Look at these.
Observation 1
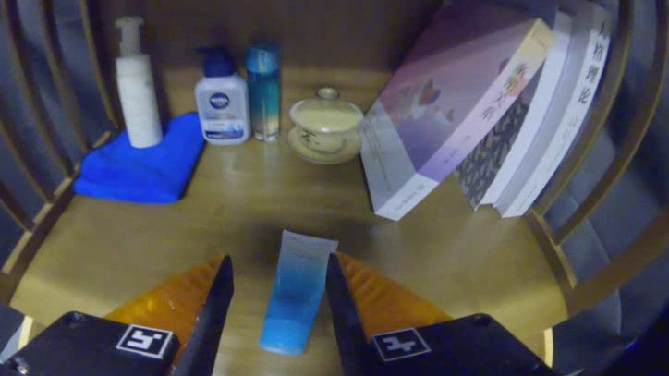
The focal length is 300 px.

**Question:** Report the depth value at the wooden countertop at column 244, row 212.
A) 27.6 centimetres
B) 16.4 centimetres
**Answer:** A)

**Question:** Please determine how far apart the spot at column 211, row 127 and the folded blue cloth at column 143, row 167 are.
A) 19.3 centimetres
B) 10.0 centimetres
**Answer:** B)

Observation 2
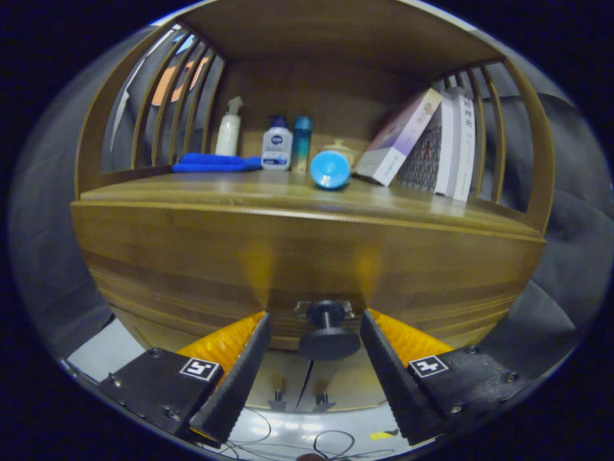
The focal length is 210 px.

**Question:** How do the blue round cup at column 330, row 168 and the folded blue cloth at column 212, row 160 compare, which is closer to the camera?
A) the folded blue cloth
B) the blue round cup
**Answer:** B)

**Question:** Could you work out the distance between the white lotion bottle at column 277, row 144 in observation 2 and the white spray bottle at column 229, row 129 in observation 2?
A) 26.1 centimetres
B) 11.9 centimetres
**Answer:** B)

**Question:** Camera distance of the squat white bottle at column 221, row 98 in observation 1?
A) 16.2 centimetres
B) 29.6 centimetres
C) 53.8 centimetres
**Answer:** B)

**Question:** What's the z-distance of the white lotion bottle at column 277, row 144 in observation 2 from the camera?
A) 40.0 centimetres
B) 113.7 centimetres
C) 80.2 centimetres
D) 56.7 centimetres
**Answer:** A)

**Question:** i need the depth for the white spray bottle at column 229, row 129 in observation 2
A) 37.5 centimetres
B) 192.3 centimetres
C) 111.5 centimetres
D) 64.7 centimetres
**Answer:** A)

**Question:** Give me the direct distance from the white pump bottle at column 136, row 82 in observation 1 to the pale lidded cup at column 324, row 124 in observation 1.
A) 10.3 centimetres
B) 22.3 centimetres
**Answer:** B)

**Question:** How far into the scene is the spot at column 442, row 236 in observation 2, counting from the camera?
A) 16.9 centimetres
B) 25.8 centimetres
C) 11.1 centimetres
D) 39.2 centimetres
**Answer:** C)

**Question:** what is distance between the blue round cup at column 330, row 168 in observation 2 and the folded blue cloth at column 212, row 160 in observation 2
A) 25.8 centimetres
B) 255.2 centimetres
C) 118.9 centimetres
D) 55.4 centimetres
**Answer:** A)

